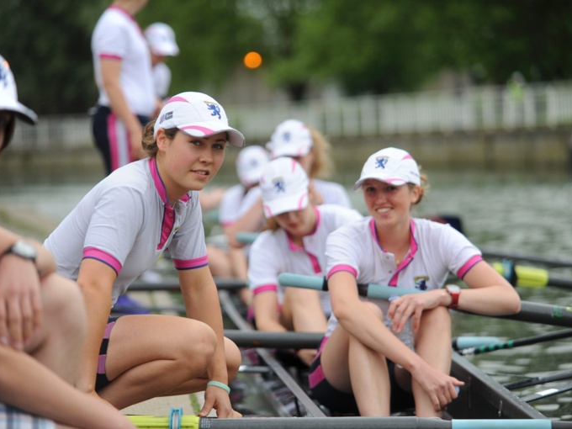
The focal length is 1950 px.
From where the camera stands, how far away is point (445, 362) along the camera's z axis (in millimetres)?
7647

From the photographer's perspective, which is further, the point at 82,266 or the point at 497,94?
the point at 497,94

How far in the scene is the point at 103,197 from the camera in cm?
667

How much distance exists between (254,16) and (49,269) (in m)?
72.5

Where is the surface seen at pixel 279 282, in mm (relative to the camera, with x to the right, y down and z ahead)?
(-29, 311, 8937)

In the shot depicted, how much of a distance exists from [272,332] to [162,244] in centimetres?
203

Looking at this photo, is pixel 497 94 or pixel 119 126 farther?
pixel 497 94

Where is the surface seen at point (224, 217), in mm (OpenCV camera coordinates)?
(-527, 25, 16608)

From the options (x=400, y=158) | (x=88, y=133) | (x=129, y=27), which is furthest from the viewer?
(x=88, y=133)

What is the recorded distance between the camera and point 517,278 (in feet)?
33.8

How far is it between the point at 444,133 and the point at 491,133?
2443mm

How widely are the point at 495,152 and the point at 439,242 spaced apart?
44.0m

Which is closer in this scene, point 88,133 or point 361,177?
point 361,177

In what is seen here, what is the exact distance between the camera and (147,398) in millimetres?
7026

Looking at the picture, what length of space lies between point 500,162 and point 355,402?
143ft

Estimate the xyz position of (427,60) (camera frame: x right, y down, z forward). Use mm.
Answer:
(4789, -5187, 65828)

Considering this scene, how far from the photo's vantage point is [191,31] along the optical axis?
75.2 metres

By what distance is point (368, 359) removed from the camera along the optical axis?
25.0ft

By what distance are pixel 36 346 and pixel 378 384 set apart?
9.42 ft

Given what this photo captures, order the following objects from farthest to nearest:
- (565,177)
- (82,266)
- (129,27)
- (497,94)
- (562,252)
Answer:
(497,94), (565,177), (562,252), (129,27), (82,266)

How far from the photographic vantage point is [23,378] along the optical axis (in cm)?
476

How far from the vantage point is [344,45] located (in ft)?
213

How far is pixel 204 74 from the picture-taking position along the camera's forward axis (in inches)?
3016
